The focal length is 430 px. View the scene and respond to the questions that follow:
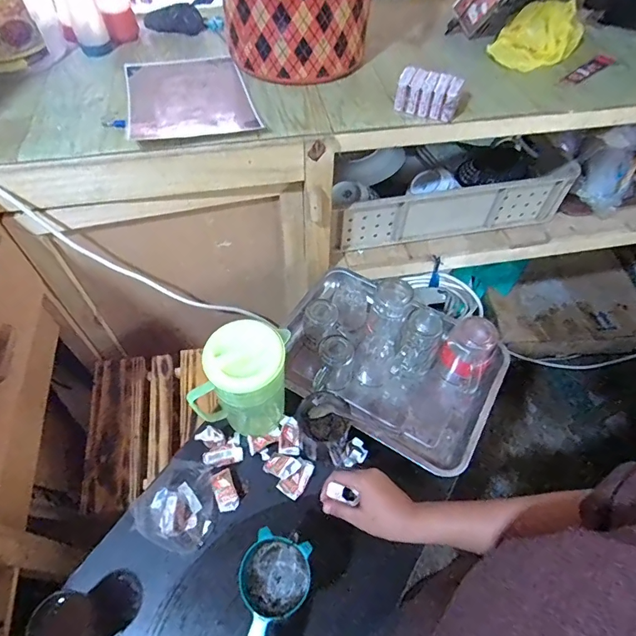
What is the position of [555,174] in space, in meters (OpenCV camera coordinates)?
(0.516, -0.312, 0.942)

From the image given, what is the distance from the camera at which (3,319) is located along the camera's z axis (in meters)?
0.672

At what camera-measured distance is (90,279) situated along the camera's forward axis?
0.871 m

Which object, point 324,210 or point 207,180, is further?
point 324,210

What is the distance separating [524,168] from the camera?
1028 millimetres

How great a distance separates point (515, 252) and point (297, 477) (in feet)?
2.531

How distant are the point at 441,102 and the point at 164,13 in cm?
65.3

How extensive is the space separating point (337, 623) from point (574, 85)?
3.275 feet

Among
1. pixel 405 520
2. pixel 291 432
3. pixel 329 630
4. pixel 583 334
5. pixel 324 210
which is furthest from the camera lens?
pixel 583 334

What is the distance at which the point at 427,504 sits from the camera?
52.7 centimetres

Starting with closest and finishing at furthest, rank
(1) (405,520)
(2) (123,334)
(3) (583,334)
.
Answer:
(1) (405,520), (2) (123,334), (3) (583,334)

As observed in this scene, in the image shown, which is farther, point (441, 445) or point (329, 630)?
point (441, 445)

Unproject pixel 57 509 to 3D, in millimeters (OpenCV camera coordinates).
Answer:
(-498, 367, 801)

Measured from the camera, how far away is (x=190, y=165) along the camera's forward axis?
2.320 feet

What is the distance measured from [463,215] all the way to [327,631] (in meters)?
0.849

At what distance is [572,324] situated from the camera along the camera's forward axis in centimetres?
147.3

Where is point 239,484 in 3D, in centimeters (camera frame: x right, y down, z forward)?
(-12.3, 26.2, 66.5)

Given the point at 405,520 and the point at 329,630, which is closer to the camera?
the point at 405,520

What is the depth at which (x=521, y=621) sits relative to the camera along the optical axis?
23.4 centimetres

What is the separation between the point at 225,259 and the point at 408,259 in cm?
42.4

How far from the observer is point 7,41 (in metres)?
0.753

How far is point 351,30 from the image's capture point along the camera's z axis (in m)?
0.759

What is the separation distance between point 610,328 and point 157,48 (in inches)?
61.10
